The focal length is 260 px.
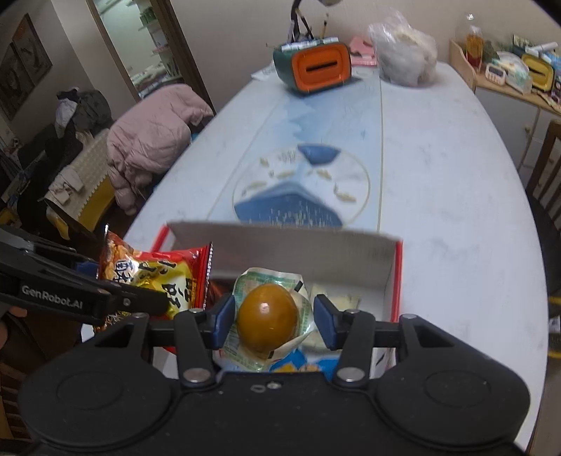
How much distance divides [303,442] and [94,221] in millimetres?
2052

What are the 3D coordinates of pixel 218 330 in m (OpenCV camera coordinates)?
(-0.022, 0.036, 0.097)

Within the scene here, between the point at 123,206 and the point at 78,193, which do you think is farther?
the point at 78,193

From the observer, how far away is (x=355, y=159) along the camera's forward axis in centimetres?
46.4

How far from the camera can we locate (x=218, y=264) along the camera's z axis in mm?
366

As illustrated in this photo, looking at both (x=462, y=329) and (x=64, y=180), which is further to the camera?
(x=64, y=180)

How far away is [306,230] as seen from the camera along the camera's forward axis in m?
0.257

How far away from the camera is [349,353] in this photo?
67 millimetres

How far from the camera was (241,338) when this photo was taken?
0.134 m

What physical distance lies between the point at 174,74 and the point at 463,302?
3516mm

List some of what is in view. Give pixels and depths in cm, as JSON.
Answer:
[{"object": "box", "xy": [280, 245], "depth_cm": 29.1}, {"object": "wrapped brown egg", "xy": [268, 317], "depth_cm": 12.8}, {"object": "pink jacket", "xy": [151, 140], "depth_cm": 96.8}, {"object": "plastic bag", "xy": [406, 59], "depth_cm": 53.7}]

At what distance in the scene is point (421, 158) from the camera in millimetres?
427

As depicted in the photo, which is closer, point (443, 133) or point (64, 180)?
point (443, 133)

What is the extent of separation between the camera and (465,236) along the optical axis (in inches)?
12.45

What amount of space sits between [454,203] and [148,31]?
3.698 metres

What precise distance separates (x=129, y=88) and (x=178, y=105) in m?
1.245

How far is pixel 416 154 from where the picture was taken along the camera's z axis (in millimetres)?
437

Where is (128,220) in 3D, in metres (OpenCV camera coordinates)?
(-1.007, -0.127, 1.587)
